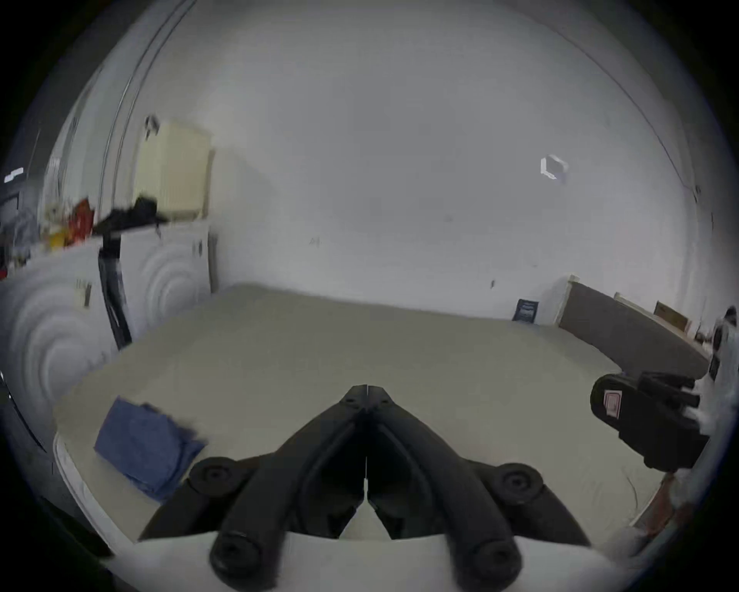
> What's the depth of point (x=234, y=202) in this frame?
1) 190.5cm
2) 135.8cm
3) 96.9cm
3
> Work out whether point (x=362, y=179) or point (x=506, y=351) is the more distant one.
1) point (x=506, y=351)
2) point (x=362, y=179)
2
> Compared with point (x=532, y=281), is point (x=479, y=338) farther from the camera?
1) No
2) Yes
1
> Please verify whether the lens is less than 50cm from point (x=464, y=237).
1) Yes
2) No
2
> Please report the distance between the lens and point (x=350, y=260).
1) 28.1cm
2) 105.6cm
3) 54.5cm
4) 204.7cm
2
